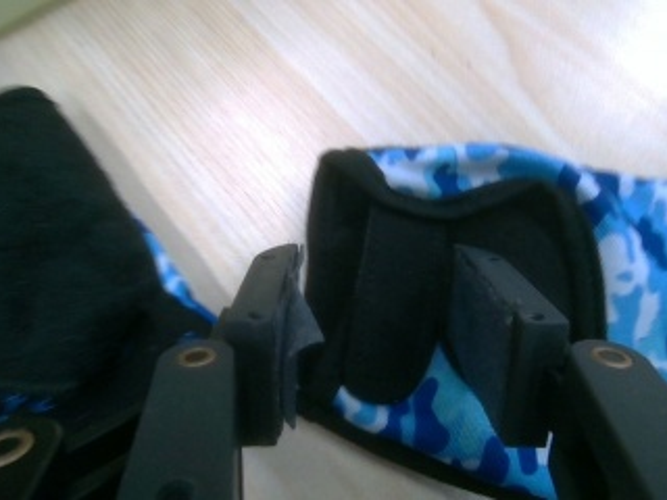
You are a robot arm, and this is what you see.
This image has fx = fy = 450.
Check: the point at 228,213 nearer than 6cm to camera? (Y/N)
N.
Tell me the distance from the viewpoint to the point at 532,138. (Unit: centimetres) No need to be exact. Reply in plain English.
From the lens, the point at 532,138 is about 14cm away.
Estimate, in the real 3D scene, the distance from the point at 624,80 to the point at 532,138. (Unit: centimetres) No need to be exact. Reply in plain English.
The real-world distance between the point at 624,80 and the point at 532,138 is approximately 4cm.
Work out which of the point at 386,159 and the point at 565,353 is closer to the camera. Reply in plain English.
Between the point at 386,159 and the point at 565,353, the one closer to the camera is the point at 565,353.
